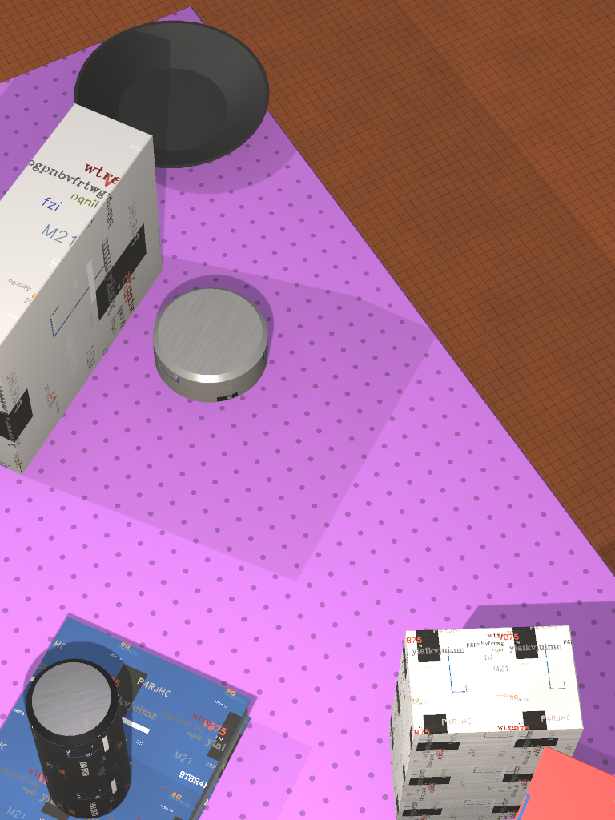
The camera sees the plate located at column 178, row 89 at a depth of 1.48 m.
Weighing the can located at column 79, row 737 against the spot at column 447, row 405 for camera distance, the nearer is the can located at column 79, row 737.
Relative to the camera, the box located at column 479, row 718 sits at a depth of 1.03 m.
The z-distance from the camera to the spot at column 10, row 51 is 2.37 m.
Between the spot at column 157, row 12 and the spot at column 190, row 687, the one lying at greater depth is the spot at column 157, row 12.
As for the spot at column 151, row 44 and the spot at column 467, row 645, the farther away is the spot at column 151, row 44.
